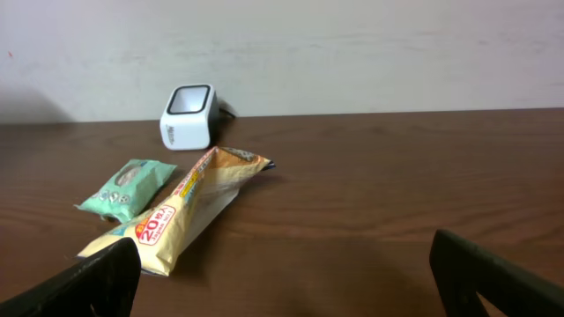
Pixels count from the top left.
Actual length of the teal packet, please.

10.2 cm, roughly.

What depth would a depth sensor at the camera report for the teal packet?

The depth is 35.9 cm.

